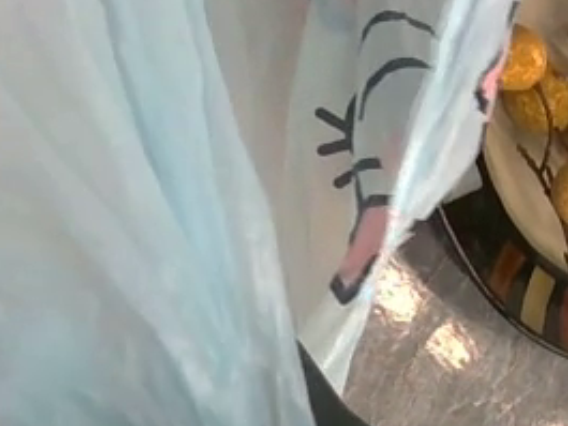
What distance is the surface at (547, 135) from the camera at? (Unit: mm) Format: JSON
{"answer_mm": 325}
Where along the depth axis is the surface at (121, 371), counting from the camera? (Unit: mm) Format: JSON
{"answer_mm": 89}
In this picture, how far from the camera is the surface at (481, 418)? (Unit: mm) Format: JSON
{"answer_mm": 355}
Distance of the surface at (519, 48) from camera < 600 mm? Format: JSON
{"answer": true}
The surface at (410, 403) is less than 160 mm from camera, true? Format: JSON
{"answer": false}
